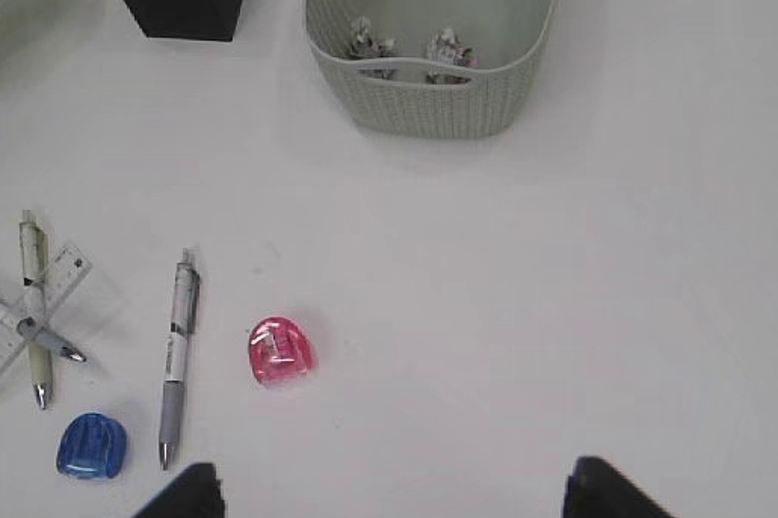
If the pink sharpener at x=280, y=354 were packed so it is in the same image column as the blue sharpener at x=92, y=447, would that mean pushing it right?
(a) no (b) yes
(a) no
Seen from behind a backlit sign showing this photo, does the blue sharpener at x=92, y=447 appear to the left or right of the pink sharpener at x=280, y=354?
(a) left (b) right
(b) right
